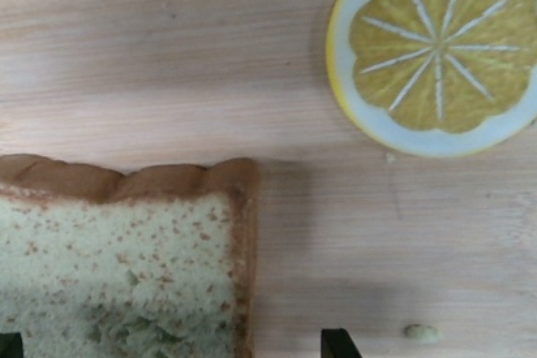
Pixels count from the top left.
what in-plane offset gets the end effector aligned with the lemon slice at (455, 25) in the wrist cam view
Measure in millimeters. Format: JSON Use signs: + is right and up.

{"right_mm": 71, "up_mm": 96}

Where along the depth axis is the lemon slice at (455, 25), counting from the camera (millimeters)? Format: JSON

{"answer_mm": 123}

